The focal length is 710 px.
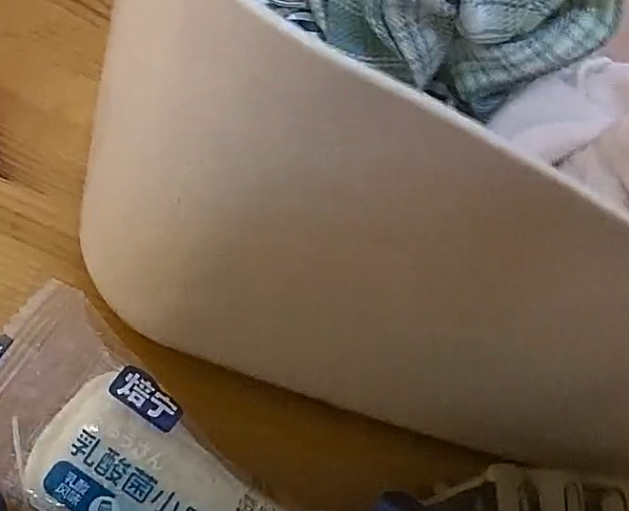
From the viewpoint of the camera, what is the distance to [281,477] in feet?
0.610

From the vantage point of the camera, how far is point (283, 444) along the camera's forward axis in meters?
0.190

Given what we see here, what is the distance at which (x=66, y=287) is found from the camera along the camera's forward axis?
188mm

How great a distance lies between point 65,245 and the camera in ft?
0.637

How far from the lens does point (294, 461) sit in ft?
0.622

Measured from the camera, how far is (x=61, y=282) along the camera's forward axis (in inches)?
7.44
